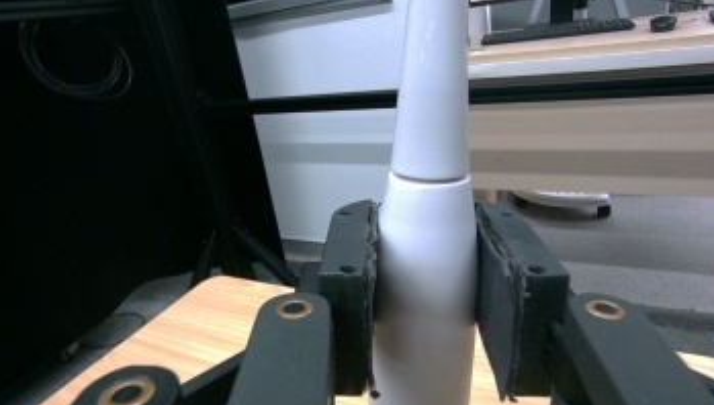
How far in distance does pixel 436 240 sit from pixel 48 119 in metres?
1.43

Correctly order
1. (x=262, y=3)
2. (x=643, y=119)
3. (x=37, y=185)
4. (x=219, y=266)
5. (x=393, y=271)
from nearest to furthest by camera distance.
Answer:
(x=393, y=271)
(x=643, y=119)
(x=37, y=185)
(x=262, y=3)
(x=219, y=266)

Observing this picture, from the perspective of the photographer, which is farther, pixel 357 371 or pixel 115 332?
pixel 115 332

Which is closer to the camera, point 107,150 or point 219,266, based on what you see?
point 107,150

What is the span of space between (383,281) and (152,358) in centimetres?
46.9

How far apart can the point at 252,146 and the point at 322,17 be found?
0.46m

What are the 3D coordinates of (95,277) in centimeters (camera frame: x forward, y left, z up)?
(136.8, 78.0, -22.4)

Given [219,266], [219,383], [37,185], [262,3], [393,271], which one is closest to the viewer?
[219,383]

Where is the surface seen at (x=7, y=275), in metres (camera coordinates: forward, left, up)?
(1.181, 0.891, -0.186)

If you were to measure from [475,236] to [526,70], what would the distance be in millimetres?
1096

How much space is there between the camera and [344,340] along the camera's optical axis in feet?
0.25

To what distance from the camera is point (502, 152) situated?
1.28 metres

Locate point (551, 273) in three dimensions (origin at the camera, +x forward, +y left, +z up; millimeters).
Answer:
(71, -32, -12)

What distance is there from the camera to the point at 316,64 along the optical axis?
1.46m

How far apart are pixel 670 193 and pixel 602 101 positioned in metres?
0.31

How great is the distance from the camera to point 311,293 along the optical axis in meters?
0.08

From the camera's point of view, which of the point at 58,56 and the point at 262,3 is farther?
the point at 262,3

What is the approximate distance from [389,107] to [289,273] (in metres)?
0.72

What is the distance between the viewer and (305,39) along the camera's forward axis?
1.44m

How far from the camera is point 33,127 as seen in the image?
1201 millimetres

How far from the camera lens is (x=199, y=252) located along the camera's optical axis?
1664 millimetres

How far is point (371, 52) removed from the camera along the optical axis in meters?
1.35

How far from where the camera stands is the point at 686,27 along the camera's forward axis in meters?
1.10
